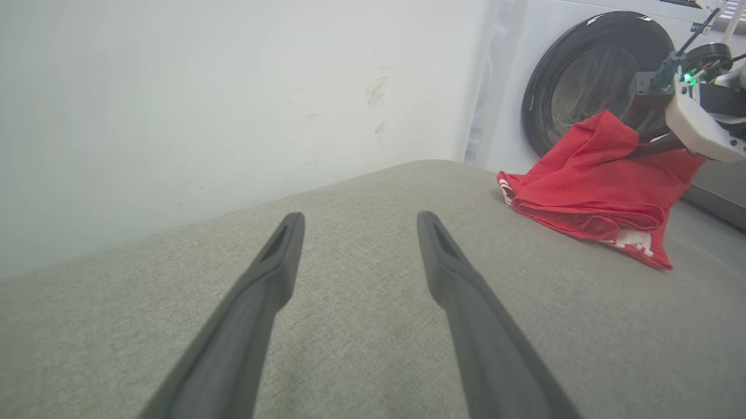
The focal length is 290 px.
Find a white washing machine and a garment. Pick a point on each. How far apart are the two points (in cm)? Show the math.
White washing machine: pixel (532, 22), depth: about 93.6 cm
Garment: pixel (599, 195), depth: about 32.6 cm
Difference across the image: about 65.3 cm
Depth difference = 93.6 - 32.6 = 61.0 cm
Straight-line distance = sqrt(difference across the image^2 + depth difference^2) = sqrt(65.3^2 + 61.0^2) = 89.4 cm
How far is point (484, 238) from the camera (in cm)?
30.8
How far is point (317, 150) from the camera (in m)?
0.64
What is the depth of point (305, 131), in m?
0.59
